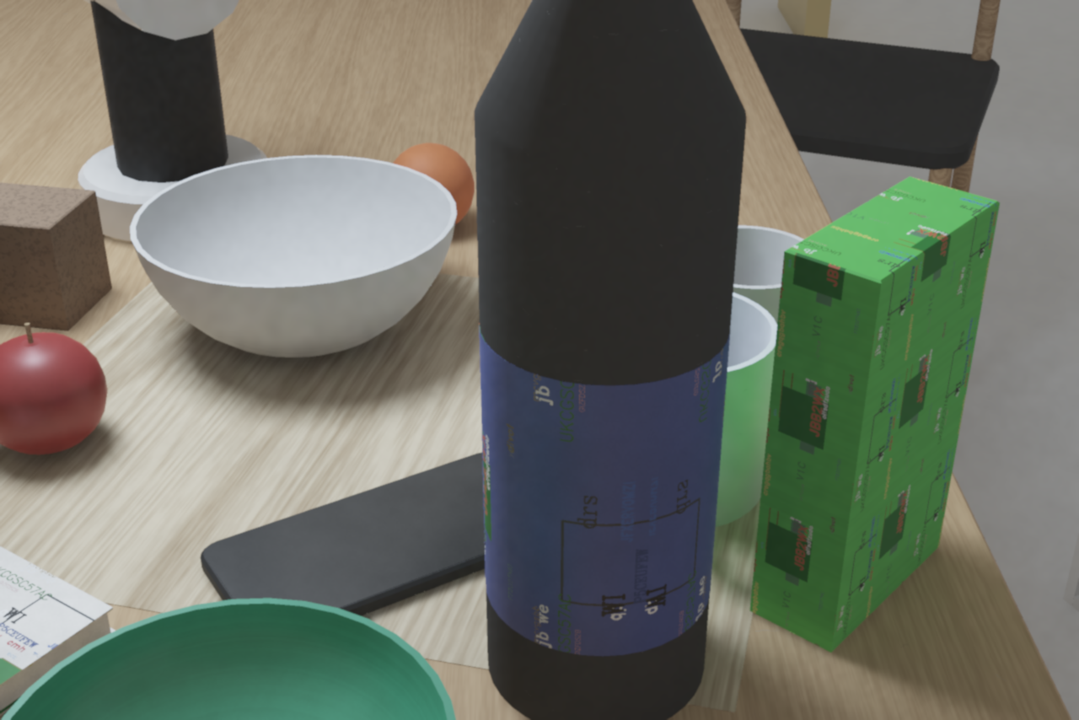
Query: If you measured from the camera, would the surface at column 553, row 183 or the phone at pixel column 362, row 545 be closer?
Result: surface at column 553, row 183
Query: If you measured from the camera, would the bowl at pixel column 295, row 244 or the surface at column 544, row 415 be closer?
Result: surface at column 544, row 415
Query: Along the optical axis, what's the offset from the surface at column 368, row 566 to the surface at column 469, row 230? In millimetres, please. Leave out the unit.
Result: 325
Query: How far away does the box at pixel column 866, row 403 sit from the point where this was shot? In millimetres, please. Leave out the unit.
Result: 511
